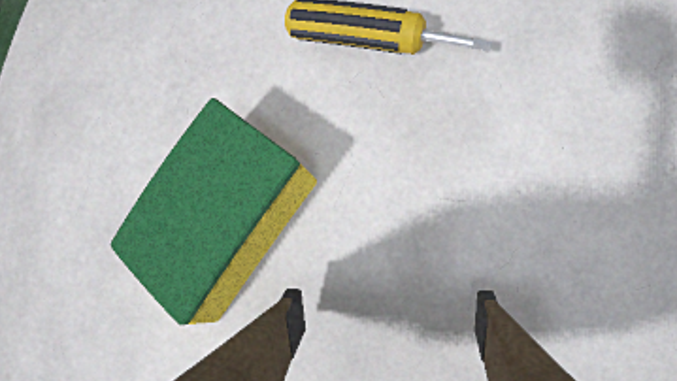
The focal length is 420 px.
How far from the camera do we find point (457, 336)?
0.581 feet

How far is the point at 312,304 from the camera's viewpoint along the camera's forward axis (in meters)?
0.195

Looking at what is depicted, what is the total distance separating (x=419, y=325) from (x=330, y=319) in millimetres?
41

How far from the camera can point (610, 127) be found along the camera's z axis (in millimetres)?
182

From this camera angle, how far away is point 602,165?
0.179m

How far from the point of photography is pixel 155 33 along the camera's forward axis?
261mm

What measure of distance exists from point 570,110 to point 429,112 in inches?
2.94

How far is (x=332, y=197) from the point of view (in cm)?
20.5

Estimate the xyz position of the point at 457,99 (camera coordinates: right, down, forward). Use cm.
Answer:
(6.0, -4.7, 20.3)

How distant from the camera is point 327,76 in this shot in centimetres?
22.2

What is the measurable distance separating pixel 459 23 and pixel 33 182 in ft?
1.025

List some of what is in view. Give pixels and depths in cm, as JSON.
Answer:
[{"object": "sponge", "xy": [210, 214], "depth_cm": 17.9}, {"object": "screwdriver", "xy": [366, 27], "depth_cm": 20.0}]

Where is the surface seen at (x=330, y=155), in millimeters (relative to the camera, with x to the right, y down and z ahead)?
(-4, -17, 211)

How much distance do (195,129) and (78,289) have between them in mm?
139

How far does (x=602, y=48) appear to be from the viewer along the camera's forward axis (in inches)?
7.57
